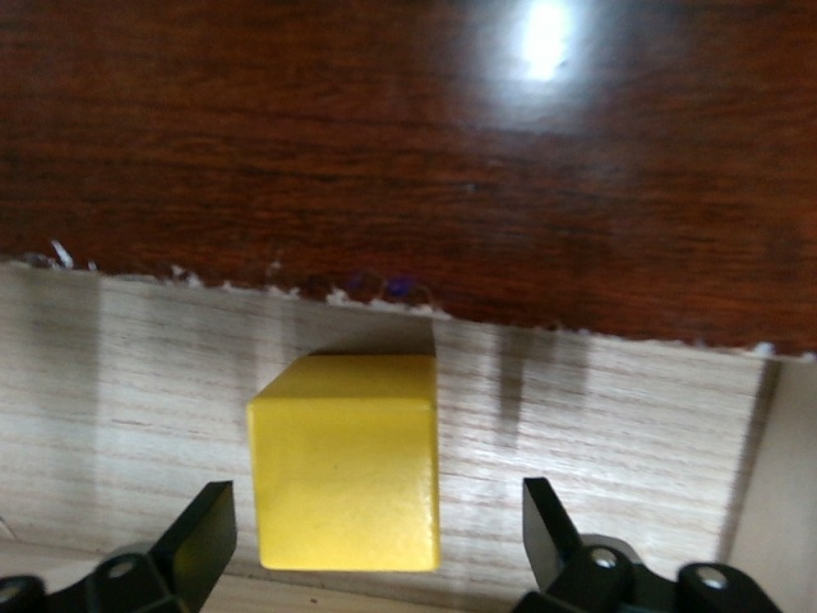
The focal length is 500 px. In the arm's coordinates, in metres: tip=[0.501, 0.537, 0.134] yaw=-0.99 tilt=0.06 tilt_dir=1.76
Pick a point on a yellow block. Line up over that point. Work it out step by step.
Yellow block: pixel (345, 462)
Where the gripper would land: (379, 488)
Offset right in the picture ≈ -0.005 m
Offset up in the picture ≈ 0.023 m
Picture right, in the arm's axes = (cos(yaw), sin(yaw)) = (cos(-0.99), sin(-0.99)) = (0.549, -0.836)
Picture up, in the arm's axes = (-sin(yaw), cos(yaw)) = (0.836, 0.549)
Move = offset right * picture right + offset up * picture up = -0.005 * (0.549, -0.836) + 0.023 * (0.836, 0.549) = (0.016, 0.017) m
Target = tip + move = (0.501, 0.537) + (0.016, 0.017) = (0.517, 0.554) m
Length of the move = sqrt(0.016^2 + 0.017^2) = 0.023 m
Lined up to begin with (within 0.02 m)? 0.023 >= 0.02, so no
